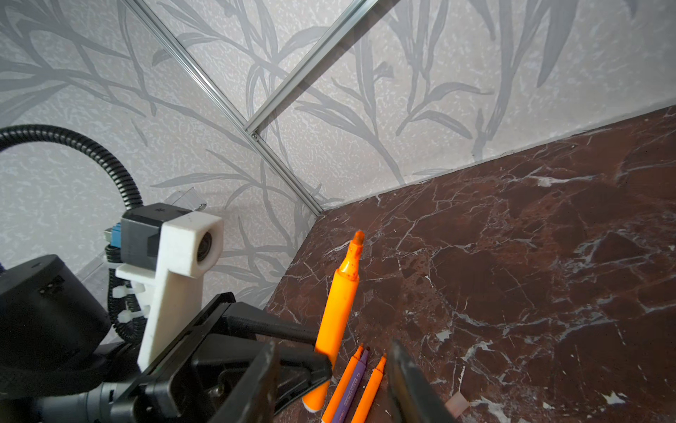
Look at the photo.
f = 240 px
The purple pen at <355, 376> has a depth from the camera of 37.1 cm.
The side offset from the fingertips to the purple pen at <355, 376> works out to 4.4 cm right.
Measured in the wrist cam image, the purple pen at <355, 376>'s vertical distance from the end effector's aim line is 29.2 cm down.
